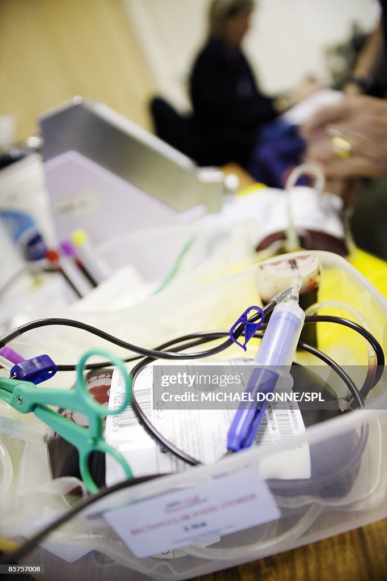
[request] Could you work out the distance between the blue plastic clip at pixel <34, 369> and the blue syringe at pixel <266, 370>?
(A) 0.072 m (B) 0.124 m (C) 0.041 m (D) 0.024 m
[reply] B
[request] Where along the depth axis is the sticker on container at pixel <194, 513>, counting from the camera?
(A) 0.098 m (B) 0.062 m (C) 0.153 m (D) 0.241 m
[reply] D
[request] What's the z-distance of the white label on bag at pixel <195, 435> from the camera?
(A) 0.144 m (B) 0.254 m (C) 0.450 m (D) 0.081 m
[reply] B
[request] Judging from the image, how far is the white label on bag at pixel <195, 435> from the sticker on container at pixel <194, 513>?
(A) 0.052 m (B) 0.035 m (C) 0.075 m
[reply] B
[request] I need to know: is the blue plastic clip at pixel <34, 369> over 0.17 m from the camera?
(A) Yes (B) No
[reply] A
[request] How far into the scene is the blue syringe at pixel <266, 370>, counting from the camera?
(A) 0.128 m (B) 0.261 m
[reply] B
